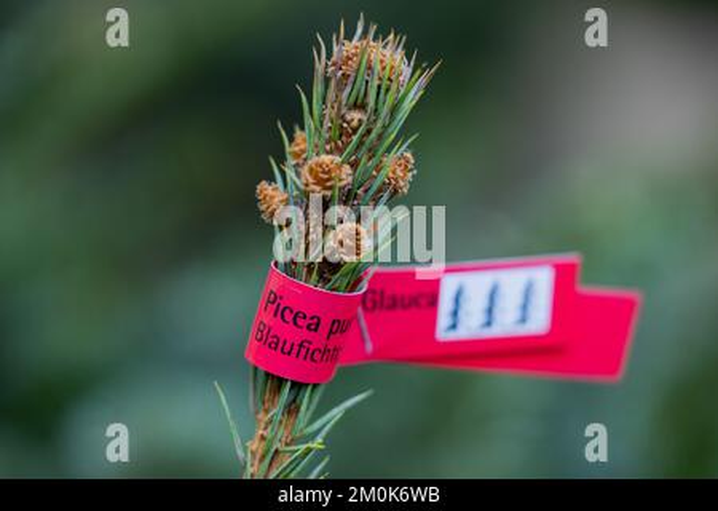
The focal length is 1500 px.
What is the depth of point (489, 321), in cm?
28.9
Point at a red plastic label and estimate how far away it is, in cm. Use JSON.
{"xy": [450, 321], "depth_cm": 29.0}
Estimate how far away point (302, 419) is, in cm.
27.1
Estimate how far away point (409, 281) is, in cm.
29.0
